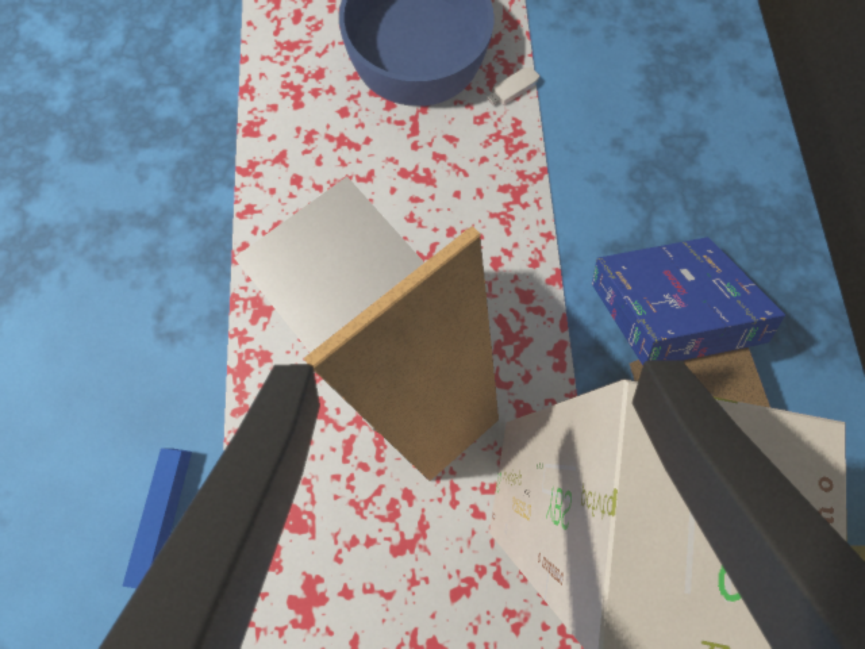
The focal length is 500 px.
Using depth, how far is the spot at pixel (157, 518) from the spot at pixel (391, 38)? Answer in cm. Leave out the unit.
35
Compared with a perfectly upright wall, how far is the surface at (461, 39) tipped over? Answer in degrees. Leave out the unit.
90
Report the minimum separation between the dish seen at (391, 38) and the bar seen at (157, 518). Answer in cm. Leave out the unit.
27
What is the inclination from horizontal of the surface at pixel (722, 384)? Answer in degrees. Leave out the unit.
0
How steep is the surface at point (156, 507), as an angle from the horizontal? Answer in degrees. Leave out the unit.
0
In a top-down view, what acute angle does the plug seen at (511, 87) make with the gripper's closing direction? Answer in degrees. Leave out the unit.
35
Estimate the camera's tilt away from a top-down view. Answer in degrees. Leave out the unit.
14
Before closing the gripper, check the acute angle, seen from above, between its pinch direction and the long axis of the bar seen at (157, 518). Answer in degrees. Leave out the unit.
81
